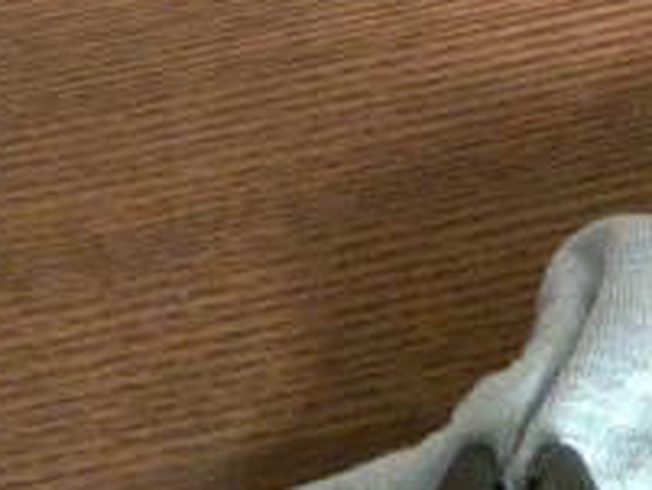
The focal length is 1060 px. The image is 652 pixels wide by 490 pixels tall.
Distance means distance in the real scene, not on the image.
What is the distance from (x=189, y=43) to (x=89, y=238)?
0.04 meters

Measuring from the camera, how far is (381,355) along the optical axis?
181mm

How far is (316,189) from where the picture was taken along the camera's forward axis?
0.18 meters

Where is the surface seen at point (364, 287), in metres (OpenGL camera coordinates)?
(0.007, -0.007, -0.182)

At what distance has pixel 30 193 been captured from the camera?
19.4 centimetres

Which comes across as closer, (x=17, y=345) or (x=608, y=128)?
(x=608, y=128)

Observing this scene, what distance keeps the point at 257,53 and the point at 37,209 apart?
4.6 cm

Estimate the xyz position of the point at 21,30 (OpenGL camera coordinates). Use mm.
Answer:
(-52, 38, -195)

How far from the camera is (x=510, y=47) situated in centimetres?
17.7

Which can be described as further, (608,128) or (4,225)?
(4,225)

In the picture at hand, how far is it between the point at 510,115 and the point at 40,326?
0.09 metres

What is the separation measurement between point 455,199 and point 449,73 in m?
0.02

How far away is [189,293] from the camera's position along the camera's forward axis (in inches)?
7.40

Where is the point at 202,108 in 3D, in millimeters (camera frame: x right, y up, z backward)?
(-20, 24, -188)

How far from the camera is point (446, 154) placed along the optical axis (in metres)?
0.18

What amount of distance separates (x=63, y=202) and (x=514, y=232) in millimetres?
78

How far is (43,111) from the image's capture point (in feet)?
0.64

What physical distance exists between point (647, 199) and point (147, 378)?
89mm

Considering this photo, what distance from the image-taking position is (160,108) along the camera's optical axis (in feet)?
0.62

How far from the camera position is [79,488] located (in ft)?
0.63
